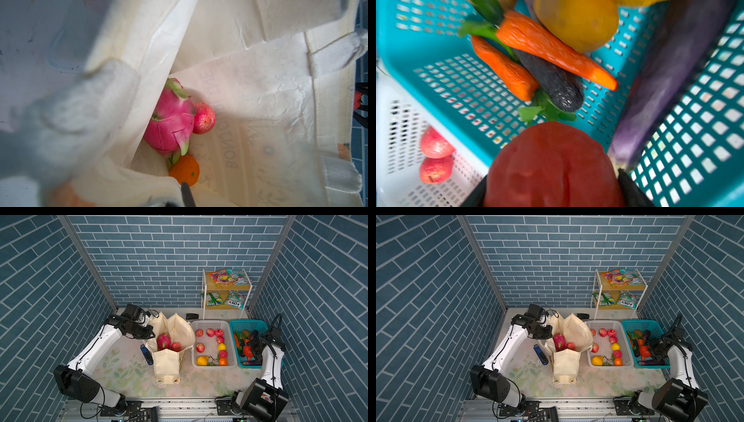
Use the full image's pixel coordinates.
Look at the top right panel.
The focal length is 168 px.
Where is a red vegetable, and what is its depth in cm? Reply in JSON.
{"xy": [553, 169], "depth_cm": 7.2}
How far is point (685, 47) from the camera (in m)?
0.13
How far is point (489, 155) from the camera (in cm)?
16.8
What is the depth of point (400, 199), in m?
0.32
